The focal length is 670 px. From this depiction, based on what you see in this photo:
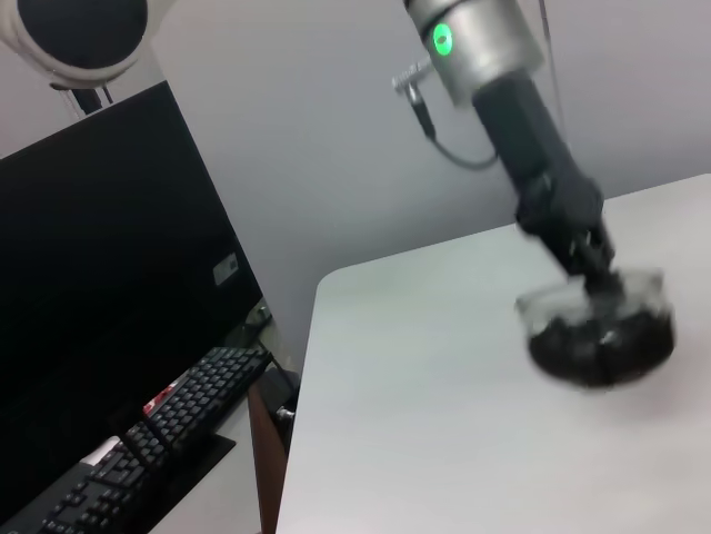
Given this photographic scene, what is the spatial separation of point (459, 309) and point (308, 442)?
194 mm

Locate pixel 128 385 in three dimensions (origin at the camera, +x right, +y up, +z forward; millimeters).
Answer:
(-286, -140, 830)

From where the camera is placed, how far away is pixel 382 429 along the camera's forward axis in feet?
1.724

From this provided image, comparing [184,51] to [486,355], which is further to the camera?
[184,51]

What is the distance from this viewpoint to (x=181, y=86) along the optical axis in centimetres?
76.2

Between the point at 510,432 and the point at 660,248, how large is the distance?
25.3cm

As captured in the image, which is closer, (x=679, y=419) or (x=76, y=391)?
(x=679, y=419)

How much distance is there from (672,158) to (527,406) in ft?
1.287

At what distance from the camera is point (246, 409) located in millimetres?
970

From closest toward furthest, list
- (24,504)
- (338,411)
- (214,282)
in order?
(338,411) → (24,504) → (214,282)

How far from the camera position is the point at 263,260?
86.8cm

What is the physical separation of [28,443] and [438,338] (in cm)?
46.2

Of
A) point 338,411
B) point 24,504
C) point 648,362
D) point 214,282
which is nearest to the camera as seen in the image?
point 648,362

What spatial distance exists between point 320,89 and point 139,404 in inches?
17.61

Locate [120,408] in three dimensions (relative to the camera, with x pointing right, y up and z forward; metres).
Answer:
(-0.294, -0.168, 0.826)

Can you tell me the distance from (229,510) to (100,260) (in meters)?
0.325

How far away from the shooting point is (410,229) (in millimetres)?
818

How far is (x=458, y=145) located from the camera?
75.7 centimetres

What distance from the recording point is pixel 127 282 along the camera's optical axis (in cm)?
80.1

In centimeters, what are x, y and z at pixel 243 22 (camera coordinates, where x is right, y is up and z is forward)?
(-12.5, 26.2, 71.7)

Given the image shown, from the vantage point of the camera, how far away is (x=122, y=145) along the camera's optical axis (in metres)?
0.763

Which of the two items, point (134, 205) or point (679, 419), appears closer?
point (679, 419)

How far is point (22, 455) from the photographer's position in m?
0.727
